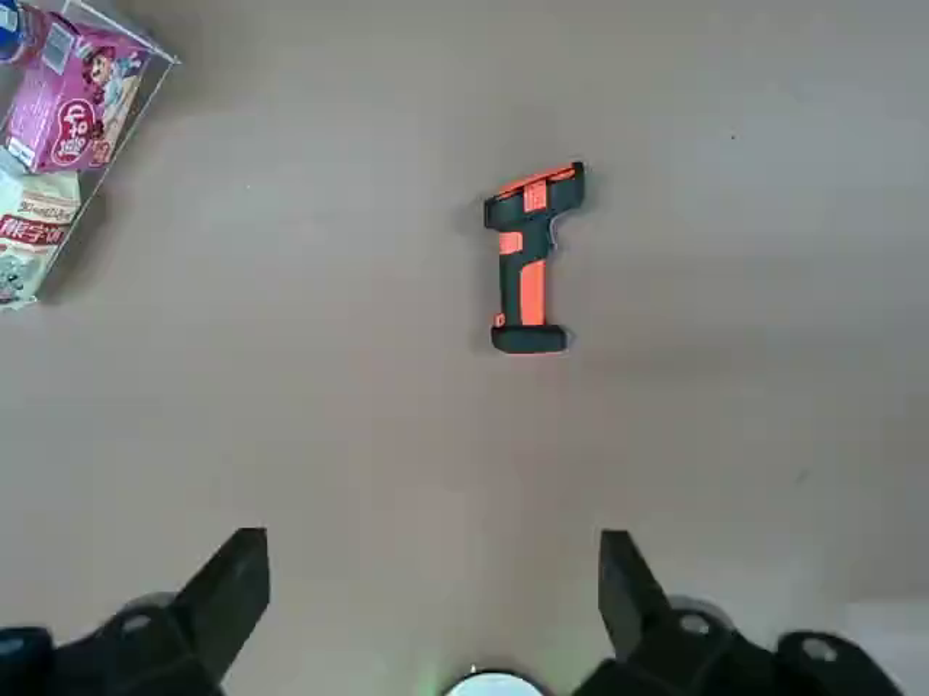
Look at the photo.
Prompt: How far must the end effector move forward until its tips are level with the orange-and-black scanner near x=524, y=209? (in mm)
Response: 414 mm forward.

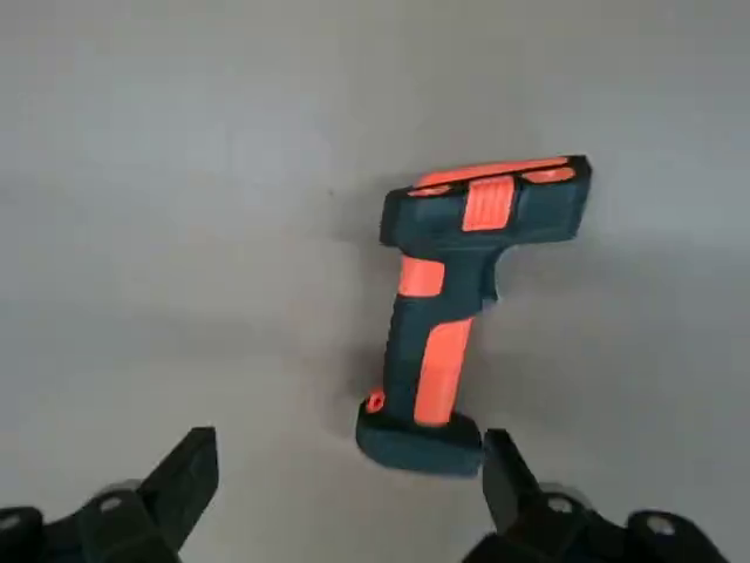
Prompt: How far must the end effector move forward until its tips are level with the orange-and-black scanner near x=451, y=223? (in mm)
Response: 69 mm forward.

